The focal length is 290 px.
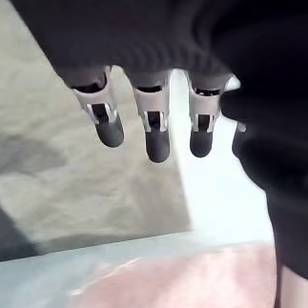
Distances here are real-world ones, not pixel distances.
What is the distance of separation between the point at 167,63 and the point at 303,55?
4.5cm

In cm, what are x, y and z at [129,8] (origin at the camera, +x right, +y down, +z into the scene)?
(-0.5, -3.2, 7.1)

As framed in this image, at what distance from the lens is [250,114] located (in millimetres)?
60

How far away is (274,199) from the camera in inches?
2.43

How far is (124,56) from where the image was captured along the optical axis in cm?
8.9

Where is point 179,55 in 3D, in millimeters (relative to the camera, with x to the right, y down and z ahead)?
(7, -26, 80)

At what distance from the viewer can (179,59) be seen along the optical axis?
0.269 feet

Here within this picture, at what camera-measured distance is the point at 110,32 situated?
0.081m

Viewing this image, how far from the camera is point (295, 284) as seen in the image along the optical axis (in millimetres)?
67

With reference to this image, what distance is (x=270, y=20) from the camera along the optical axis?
4.9cm

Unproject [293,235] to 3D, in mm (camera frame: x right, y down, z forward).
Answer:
(32, 19, 61)

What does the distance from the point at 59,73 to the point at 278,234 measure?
0.089 metres

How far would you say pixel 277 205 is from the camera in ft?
0.203

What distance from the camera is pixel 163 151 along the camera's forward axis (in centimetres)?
17.5
